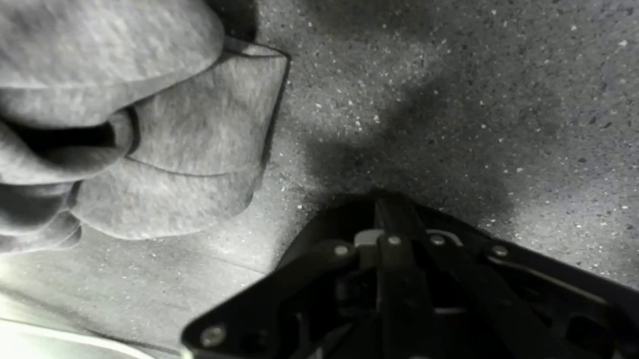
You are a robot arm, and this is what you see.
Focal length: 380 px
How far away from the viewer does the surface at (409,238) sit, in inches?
~5.2 in.
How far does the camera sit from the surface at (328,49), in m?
~0.189 m.
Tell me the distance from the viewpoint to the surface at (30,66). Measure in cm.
~11.2 cm.
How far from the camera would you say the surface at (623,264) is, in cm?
~24.6 cm.
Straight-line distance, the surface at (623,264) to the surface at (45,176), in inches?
~12.8 in.
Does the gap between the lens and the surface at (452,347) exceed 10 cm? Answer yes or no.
No.
